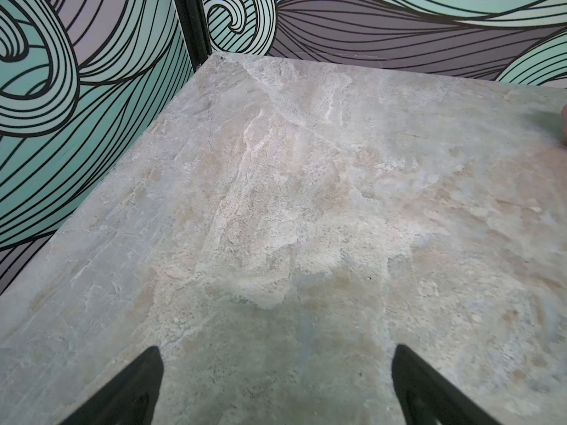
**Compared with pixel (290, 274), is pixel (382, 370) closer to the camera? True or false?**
true

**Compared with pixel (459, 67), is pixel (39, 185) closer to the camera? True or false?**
true

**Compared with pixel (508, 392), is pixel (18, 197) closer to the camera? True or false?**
false

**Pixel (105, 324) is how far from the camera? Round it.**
15 centimetres

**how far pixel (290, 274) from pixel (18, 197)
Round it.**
25 centimetres

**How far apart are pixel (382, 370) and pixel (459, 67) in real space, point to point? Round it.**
40 centimetres

